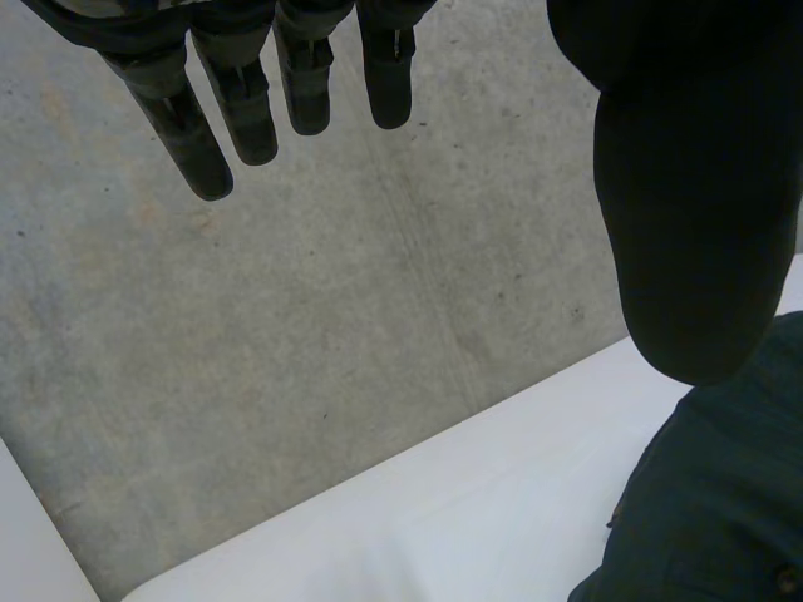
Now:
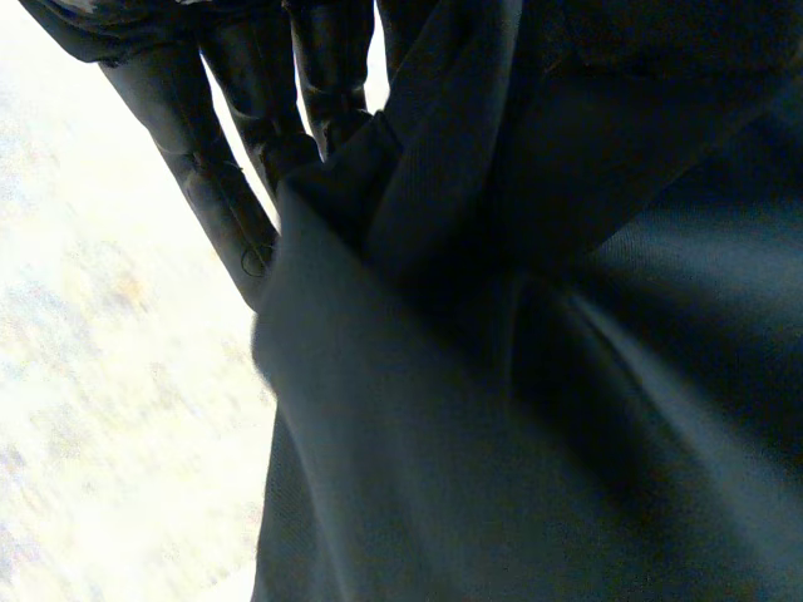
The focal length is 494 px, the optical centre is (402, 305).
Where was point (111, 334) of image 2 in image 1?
[183, 267]
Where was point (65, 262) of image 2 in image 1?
[143, 192]
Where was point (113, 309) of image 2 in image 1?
[186, 242]
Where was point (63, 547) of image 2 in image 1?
[132, 463]
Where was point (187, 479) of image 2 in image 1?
[246, 413]
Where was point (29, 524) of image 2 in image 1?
[102, 439]
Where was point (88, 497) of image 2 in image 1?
[155, 420]
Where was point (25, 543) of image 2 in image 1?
[99, 455]
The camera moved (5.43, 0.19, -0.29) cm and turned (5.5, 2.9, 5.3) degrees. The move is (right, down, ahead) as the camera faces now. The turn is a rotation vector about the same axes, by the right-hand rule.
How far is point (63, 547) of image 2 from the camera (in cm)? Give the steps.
Same point in image 1: (132, 463)
Lens distortion: small
With the camera's turn undone = (132, 463) rotated by (-5.5, -2.9, -5.3) degrees = (106, 550)
Disparity in x = 106 - 63 = 43 px
Pixels from centre = 106 - 402 = -296 px
Depth = (focal length * move right - pixels from centre * move ahead) / disparity = (494 * 5.43 - (-296) * (-0.29)) / 43 = (2682.42 - 85.84) / 43 = 2596.58 / 43 = 60.4 cm
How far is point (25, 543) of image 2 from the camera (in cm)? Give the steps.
Same point in image 1: (99, 455)
Lens distortion: small
With the camera's turn undone = (99, 455) rotated by (-5.5, -2.9, -5.3) degrees = (70, 546)
Disparity in x = 70 - 25 = 45 px
Pixels from centre = 70 - 402 = -332 px
Depth = (focal length * move right - pixels from centre * move ahead) / disparity = (494 * 5.43 - (-332) * (-0.29)) / 45 = (2682.42 - 96.28) / 45 = 2586.14 / 45 = 57.5 cm
